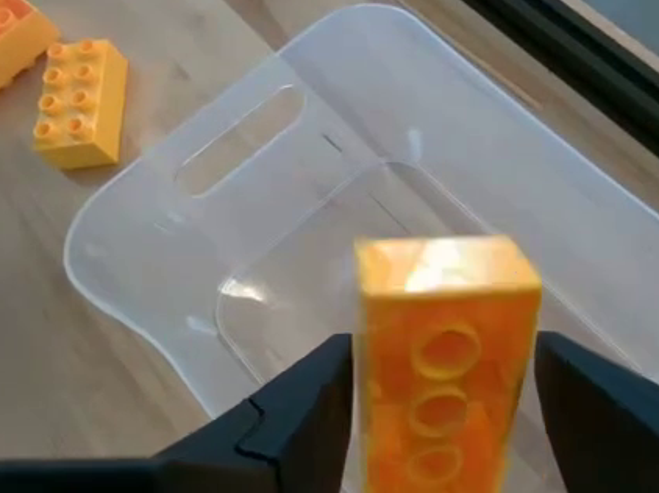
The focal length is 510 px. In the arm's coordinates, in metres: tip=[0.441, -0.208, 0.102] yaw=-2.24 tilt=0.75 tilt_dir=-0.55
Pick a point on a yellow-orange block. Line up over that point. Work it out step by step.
Yellow-orange block: at (448, 373)
Spot straight below the gripper: (447, 352)
Gap right in the image ≈ 0.001 m
Gap up in the image ≈ -0.007 m
Image right, in the arm's axes = (cos(yaw), sin(yaw)) = (cos(-2.24), sin(-2.24)) = (-0.620, -0.784)
Image up, in the arm's axes = (-sin(yaw), cos(yaw)) = (0.784, -0.620)
Move = gap right · image right + gap up · image up = 0.001 · (-0.620, -0.784) + (-0.007) · (0.784, -0.620) = (-0.006, 0.004) m
Target = tip + move = (0.441, -0.208) + (-0.006, 0.004) = (0.435, -0.204) m
Length of the move = √((-0.006)² + 0.004²) = 0.007 m
Lined up to begin with (within 0.02 m)? 0.007 < 0.02, so yes
